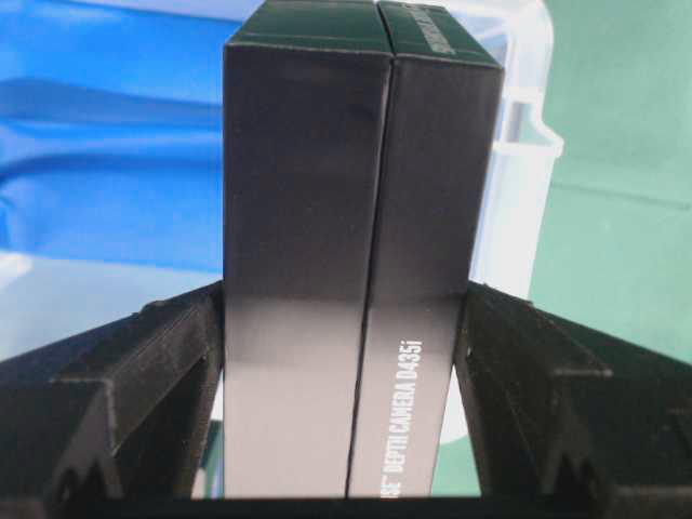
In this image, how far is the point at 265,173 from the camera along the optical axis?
0.121m

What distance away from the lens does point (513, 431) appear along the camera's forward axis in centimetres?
12.0

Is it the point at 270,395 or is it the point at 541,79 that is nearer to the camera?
the point at 270,395

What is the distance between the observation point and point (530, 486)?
0.367 feet

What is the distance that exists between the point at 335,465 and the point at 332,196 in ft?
0.224

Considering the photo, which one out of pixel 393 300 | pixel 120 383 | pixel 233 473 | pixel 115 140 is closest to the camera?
pixel 120 383

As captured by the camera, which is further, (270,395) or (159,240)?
(159,240)

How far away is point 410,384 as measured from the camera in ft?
0.497

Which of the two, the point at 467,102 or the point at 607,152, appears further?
the point at 607,152

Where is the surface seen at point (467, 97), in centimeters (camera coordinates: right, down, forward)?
(2.1, -2.9, 11.7)

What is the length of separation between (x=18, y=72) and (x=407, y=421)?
1.085 feet

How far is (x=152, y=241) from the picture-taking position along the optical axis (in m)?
0.414

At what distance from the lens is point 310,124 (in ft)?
0.384

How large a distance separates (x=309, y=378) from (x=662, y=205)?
0.361 meters

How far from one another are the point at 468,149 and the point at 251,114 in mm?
38

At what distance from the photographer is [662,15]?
406 mm

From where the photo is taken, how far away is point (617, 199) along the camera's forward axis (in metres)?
0.438

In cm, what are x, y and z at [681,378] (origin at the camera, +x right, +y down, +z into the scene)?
(4.3, 1.4, 8.9)

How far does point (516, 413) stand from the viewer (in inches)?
4.54

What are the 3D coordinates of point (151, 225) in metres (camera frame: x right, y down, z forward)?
(-0.111, -0.025, 0.411)

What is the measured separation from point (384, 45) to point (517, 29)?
16.1 centimetres

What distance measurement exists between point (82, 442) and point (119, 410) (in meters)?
0.011

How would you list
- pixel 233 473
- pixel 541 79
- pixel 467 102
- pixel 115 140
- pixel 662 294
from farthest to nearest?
pixel 662 294 > pixel 115 140 > pixel 541 79 > pixel 233 473 > pixel 467 102
